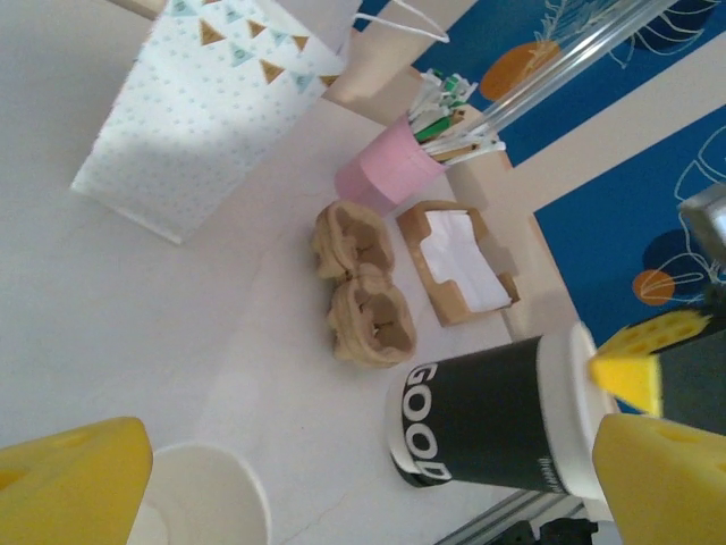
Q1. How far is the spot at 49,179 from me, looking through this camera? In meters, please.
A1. 0.397 meters.

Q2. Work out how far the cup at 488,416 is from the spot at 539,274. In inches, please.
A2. 29.1 inches.

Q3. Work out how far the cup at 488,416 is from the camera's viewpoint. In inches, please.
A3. 8.5 inches.

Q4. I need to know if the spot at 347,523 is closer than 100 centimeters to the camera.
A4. Yep.

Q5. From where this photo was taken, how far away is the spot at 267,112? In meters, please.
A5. 0.329 meters.

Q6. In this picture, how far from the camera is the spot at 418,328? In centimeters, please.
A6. 68.1 centimeters.

